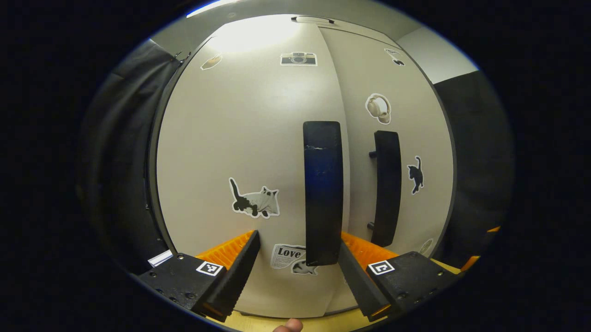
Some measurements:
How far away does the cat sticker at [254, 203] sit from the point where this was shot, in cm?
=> 14.9 cm
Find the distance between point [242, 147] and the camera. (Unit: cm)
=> 15.2 cm
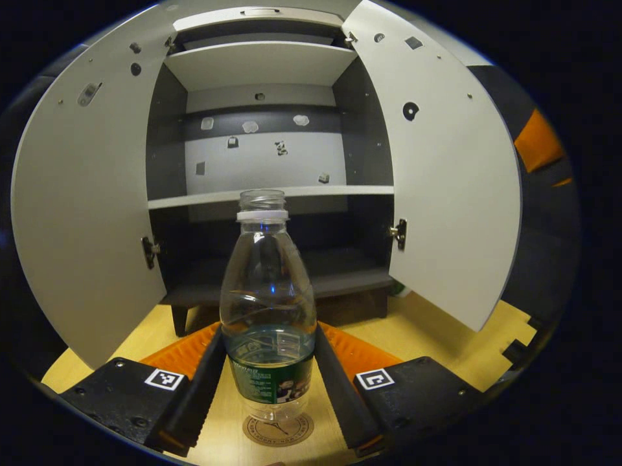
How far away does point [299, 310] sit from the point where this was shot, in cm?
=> 10.9 cm
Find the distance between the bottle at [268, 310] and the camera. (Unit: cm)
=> 10.2 cm
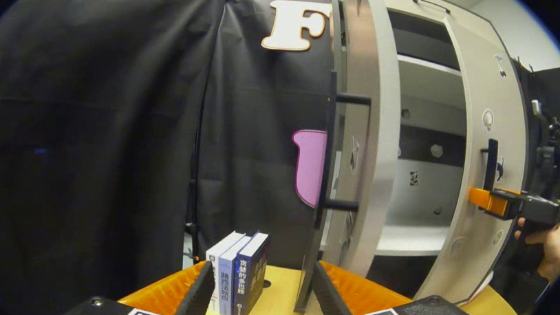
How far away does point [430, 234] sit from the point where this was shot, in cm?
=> 45.0 cm
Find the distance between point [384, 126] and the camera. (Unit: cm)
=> 13.1 cm
